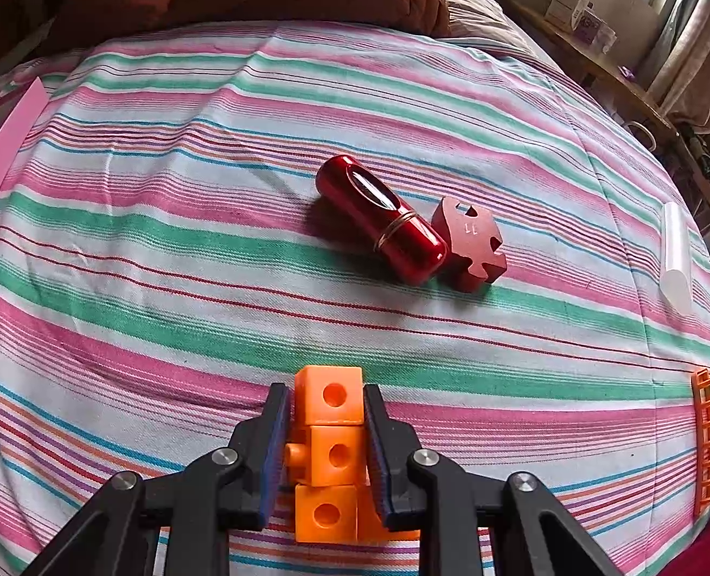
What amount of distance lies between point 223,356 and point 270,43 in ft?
0.899

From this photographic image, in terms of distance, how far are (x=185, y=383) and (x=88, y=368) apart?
46 millimetres

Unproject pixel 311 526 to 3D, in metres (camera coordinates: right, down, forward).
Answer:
(-0.012, 0.077, 0.087)

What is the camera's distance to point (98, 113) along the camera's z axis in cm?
16.6

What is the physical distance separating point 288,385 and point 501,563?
0.094m

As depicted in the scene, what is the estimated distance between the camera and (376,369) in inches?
5.07

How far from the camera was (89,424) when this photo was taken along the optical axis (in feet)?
0.300

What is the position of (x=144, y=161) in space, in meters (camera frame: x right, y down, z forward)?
(-0.118, -0.075, 0.153)

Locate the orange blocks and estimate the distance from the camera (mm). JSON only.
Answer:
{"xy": [329, 415], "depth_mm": 100}

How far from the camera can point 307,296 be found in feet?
0.451

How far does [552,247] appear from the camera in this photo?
184 mm

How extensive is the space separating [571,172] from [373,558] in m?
0.306

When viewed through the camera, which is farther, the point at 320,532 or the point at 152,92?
the point at 152,92

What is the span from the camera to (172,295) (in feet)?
0.408

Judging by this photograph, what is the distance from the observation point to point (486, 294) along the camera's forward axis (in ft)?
0.515

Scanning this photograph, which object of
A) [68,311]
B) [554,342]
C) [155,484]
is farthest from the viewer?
[554,342]

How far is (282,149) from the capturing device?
17.3 centimetres

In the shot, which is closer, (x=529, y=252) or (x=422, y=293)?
(x=422, y=293)
